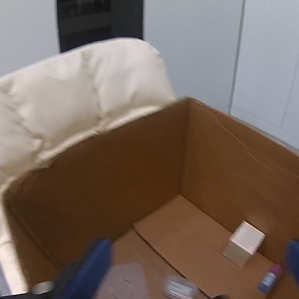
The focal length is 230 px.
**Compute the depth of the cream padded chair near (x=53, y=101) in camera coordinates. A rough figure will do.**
Roughly 0.40 m

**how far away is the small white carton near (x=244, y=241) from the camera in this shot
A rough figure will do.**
Roughly 0.31 m

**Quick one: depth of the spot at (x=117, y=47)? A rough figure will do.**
Roughly 0.46 m

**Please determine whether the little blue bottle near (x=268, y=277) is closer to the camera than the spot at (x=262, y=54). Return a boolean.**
True

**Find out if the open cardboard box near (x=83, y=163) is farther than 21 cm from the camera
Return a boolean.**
True

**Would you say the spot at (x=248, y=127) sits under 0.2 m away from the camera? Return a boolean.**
False

